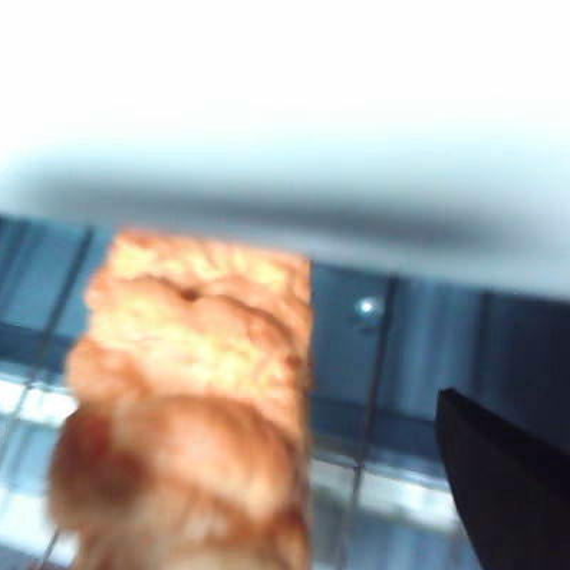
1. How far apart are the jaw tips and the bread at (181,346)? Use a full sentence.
The bread at (181,346) is located 1.5 cm from the end effector's fingertips.
